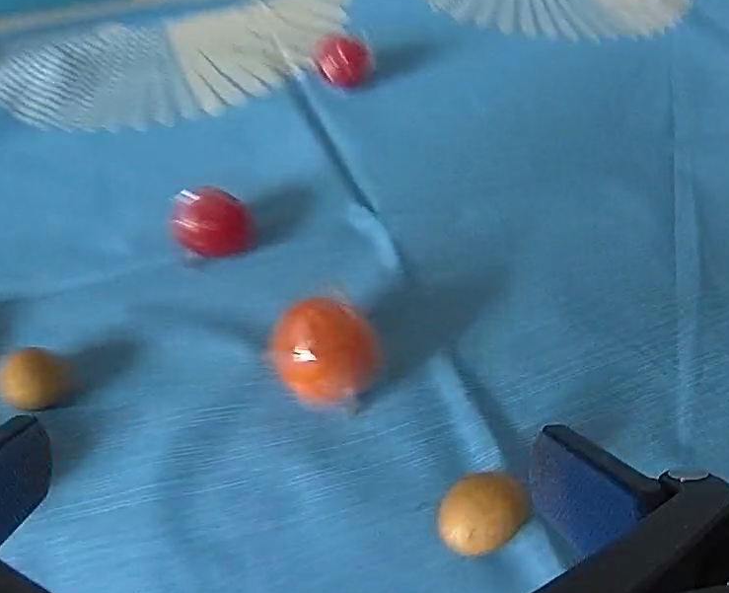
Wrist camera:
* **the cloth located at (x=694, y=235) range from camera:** 0.323 m.
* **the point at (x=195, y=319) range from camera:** 0.290 m.
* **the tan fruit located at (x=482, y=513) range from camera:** 0.216 m.
